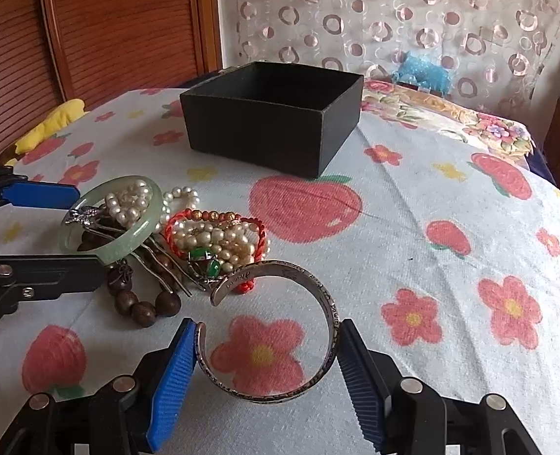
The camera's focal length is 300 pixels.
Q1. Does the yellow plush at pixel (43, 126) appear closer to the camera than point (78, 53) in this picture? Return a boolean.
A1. True

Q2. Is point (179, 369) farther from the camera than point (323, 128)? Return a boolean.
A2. False

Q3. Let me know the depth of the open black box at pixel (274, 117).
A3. Estimated at 20.8 centimeters.

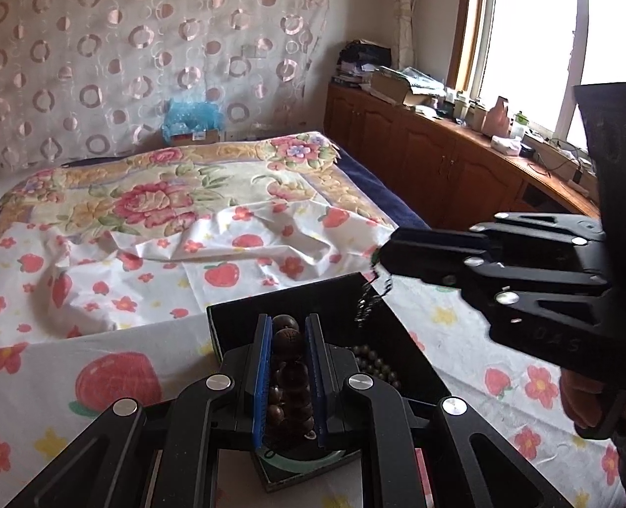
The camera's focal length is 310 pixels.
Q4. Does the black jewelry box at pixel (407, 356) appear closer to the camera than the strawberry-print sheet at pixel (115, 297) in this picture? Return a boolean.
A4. True

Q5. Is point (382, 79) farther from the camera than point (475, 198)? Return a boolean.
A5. True

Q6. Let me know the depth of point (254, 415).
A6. Estimated at 7.1 centimeters.

